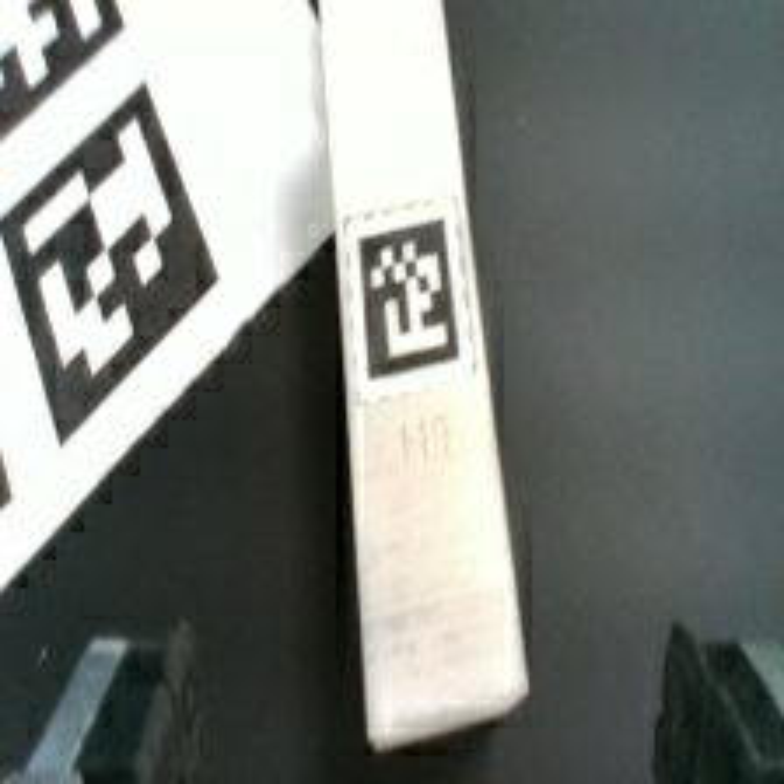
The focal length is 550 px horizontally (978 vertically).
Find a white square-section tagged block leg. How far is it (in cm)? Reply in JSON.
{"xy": [442, 642], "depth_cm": 10.5}
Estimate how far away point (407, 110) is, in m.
0.131
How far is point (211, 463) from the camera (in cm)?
14.5
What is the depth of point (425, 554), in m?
0.108
